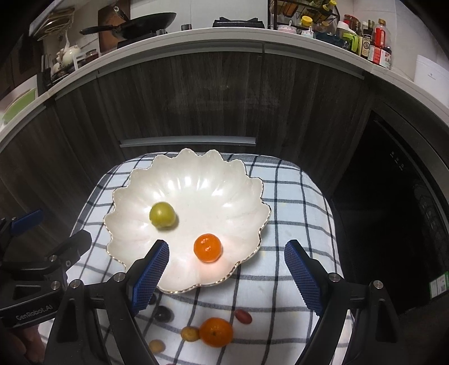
**Question:** Is the orange farther from the camera than the bowl, or is it the other way around?
**Answer:** bowl

**Question:** How wide should I open the fingers to get around the orange (meters)? Digits only.
**Answer:** 0.045

**Question:** I'm wondering how far the orange at x=207, y=248 is from the grape at x=162, y=214. Measure in meters. Digits only.
**Answer:** 0.097

